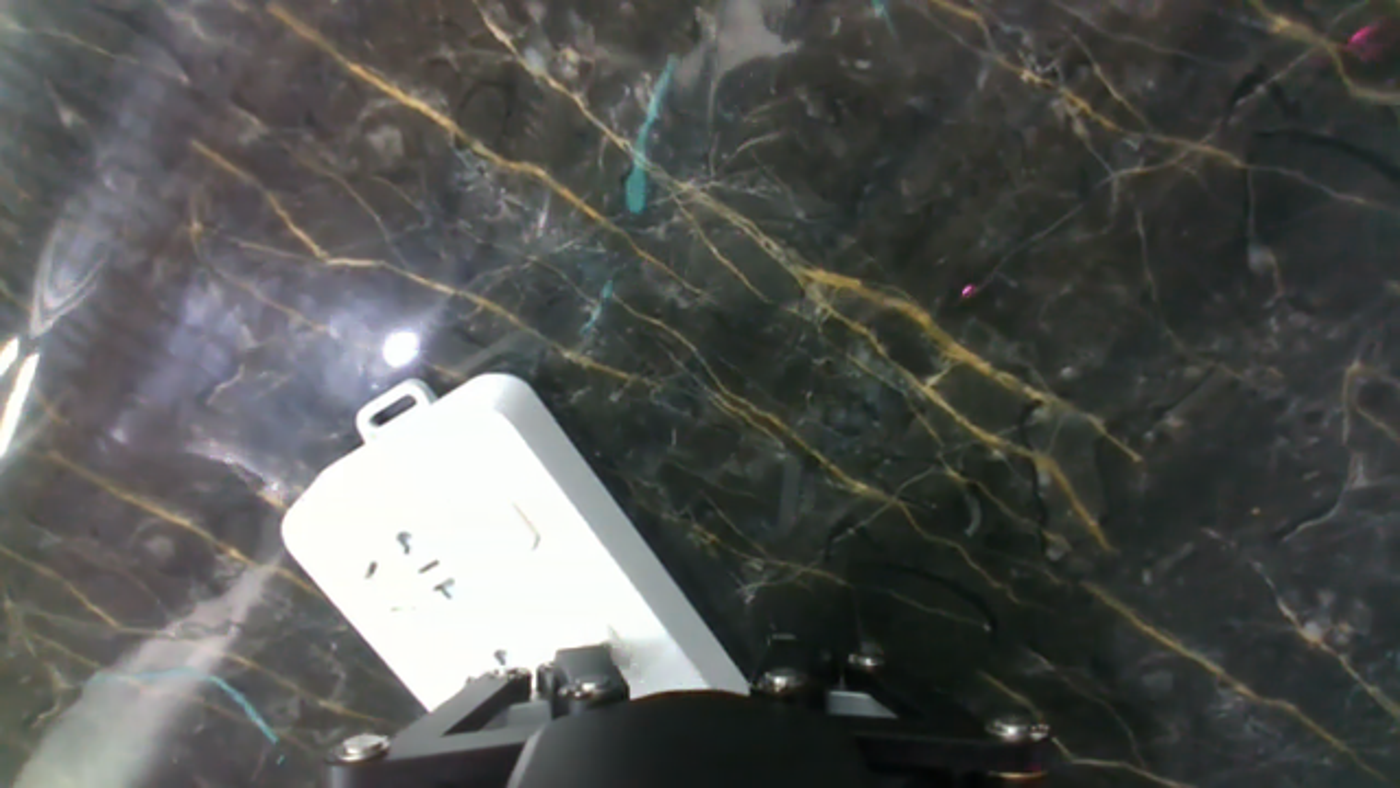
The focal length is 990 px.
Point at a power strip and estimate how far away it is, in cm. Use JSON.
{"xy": [460, 532], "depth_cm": 25.2}
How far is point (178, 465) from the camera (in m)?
0.287
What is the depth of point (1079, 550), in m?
0.273
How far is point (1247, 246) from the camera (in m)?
0.239
